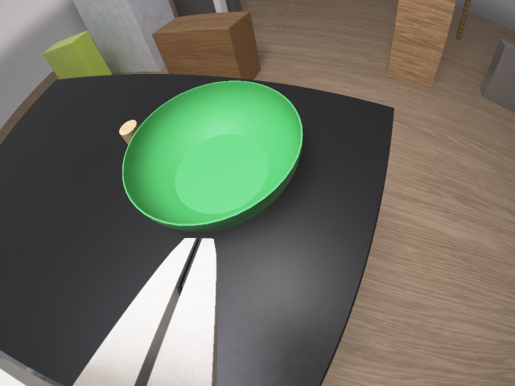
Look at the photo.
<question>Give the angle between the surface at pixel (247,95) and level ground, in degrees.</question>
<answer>73 deg.</answer>
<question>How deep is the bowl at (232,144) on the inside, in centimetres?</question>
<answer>5.4 cm.</answer>
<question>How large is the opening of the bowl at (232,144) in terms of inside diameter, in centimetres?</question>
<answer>17.7 cm.</answer>
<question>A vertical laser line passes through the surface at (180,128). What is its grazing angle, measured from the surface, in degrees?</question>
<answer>40 deg.</answer>
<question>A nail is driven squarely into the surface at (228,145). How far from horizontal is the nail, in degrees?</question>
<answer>90 deg.</answer>
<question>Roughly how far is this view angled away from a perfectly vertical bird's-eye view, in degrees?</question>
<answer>32 deg.</answer>
